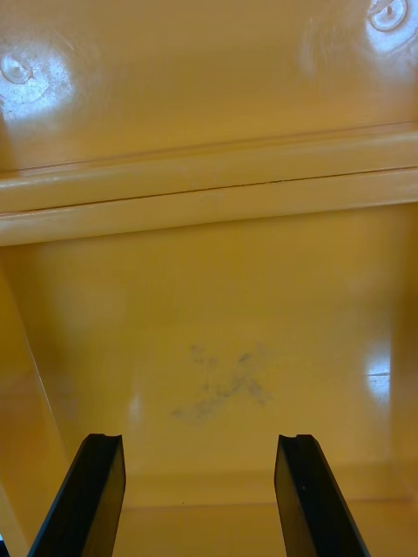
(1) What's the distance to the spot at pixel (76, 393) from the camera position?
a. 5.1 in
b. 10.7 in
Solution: b.
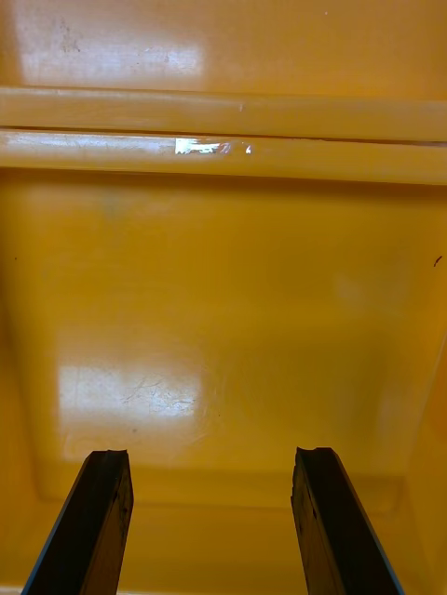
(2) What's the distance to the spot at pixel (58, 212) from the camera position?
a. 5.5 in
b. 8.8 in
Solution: b.
